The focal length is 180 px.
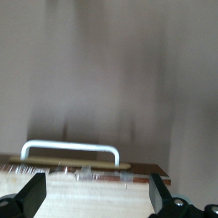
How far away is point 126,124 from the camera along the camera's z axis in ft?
1.452

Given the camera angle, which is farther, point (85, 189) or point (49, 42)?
point (49, 42)

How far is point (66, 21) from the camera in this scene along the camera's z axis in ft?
1.428

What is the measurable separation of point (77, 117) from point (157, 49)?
0.261 metres

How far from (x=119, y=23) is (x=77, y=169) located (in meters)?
0.352

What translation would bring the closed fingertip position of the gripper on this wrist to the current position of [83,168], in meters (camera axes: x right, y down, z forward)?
(-0.031, 0.033, 0.124)

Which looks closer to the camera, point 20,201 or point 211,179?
point 20,201

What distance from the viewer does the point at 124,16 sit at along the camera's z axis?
0.434 m

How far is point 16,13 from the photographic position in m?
0.436

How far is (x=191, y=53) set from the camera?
0.436 meters

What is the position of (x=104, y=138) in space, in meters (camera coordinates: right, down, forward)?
(-0.011, 0.075, 0.444)

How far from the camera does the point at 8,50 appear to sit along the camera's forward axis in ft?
1.440

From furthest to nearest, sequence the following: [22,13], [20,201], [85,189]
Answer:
[22,13], [85,189], [20,201]

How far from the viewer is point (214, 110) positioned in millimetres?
440

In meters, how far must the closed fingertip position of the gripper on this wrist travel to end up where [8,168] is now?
0.184

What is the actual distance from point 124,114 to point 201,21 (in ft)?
0.982

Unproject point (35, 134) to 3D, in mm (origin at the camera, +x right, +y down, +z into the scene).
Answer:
(-186, 64, 444)

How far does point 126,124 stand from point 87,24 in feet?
0.876

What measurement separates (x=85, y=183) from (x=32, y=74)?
0.955 ft

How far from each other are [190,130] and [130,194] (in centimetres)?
22.7

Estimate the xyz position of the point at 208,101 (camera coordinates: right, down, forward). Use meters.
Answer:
(0.251, -0.018, 0.439)

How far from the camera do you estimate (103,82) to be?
1.443 feet

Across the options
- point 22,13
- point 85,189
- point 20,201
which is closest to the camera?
point 20,201

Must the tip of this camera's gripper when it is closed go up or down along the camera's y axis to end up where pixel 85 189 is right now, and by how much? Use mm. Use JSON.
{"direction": "down", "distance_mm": 89}

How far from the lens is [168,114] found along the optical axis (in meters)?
0.441

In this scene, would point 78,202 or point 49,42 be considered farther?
point 49,42

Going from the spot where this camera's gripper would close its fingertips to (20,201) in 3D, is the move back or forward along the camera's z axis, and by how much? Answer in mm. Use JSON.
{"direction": "back", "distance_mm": 50}
